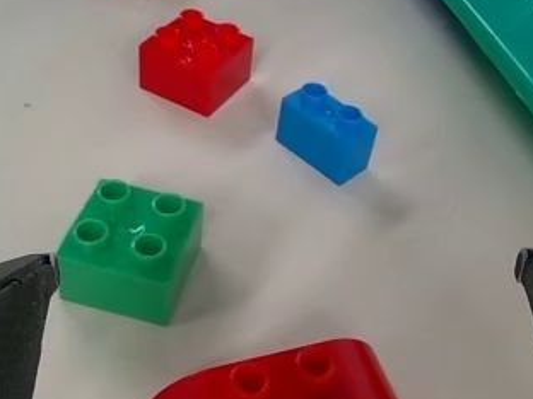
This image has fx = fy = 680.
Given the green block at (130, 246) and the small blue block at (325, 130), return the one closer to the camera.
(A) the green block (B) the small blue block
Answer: A
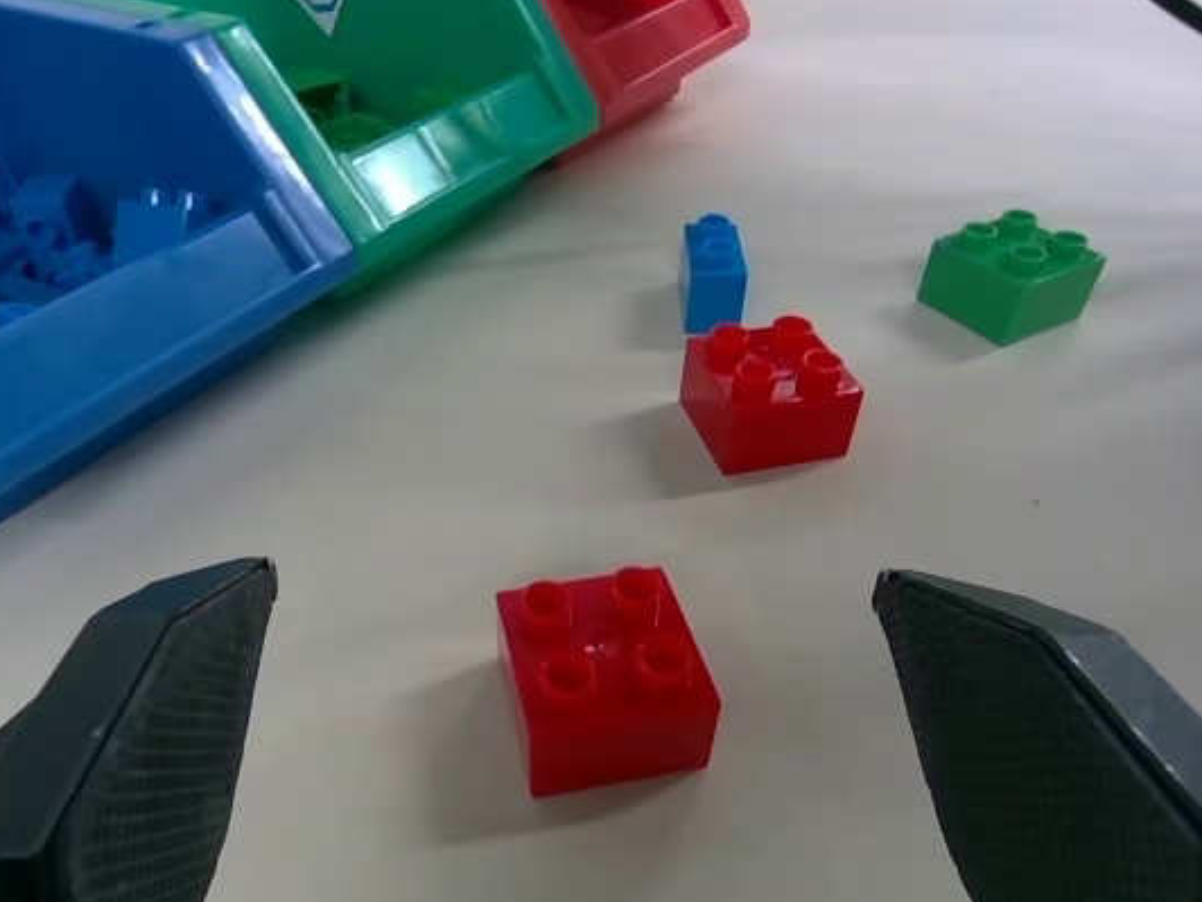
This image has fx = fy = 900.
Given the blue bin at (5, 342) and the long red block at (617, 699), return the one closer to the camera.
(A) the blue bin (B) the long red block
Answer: B
